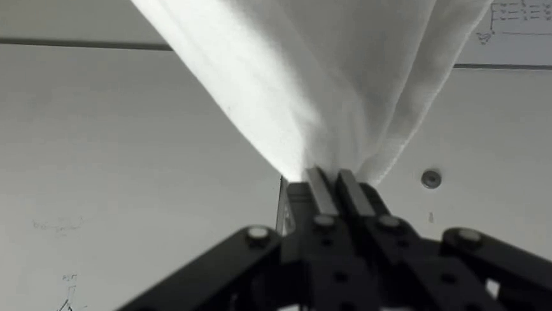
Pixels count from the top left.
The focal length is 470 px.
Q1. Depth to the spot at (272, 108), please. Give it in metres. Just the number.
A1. 0.171

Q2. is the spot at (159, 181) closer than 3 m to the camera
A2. yes

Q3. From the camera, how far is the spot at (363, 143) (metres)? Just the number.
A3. 0.173

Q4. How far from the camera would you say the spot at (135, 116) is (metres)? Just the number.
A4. 1.610

